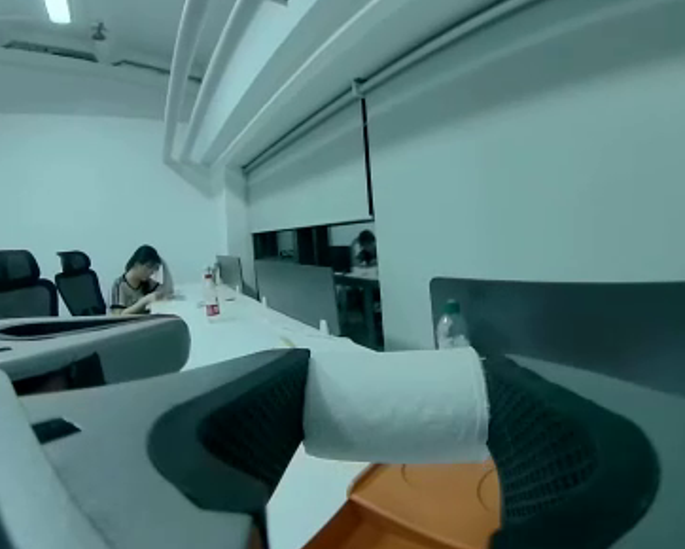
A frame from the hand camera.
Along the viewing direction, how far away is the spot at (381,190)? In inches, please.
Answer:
That's 46.0in.
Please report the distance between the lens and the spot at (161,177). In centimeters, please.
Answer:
Roughly 301.1cm from the viewpoint.
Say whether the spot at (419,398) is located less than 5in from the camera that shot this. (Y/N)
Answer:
Y
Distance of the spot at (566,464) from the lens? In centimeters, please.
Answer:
Roughly 4.9cm from the viewpoint.
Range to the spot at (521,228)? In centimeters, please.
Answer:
I'd say 70.7cm.
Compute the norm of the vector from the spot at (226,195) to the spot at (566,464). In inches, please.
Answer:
117.7in or so.
